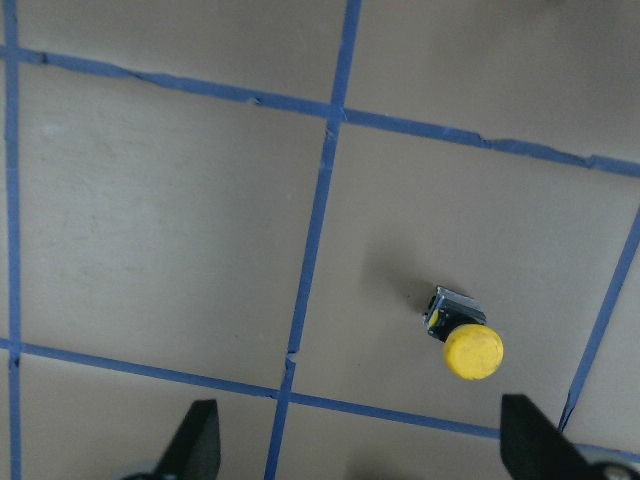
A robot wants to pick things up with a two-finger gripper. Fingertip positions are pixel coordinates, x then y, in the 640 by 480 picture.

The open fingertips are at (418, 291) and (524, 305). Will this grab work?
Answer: No

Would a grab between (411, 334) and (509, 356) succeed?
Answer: Yes

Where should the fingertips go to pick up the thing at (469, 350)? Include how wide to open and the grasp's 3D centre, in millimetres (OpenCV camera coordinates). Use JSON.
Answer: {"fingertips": [[412, 329], [516, 340]], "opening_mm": 80, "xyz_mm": [105, 75, 351]}

